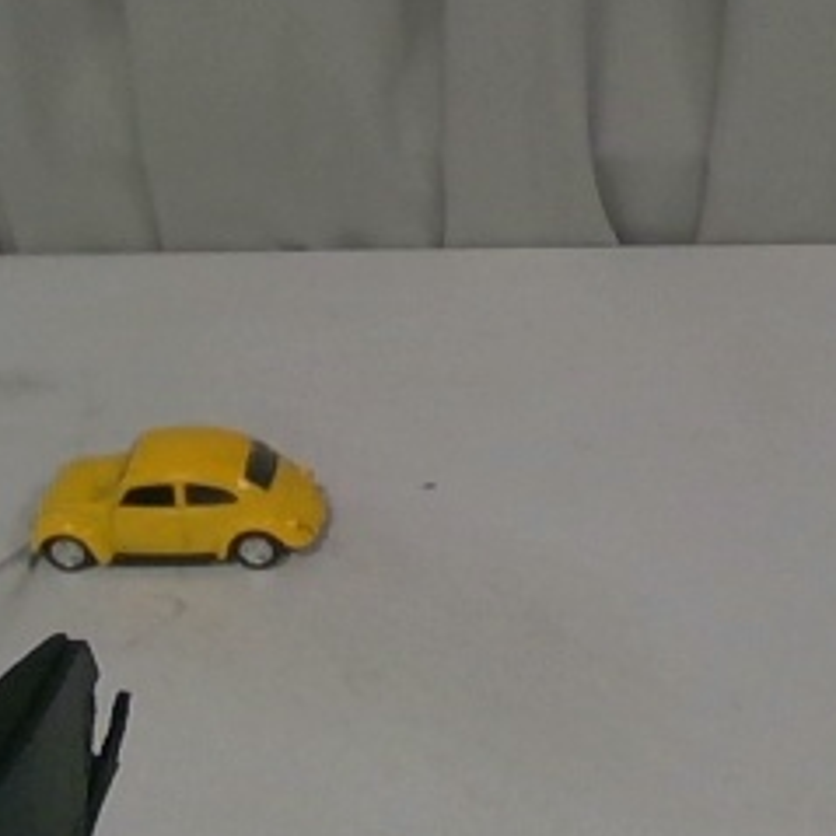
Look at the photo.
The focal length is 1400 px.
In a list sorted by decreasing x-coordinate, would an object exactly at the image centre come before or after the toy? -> before
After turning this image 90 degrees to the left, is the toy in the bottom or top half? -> bottom
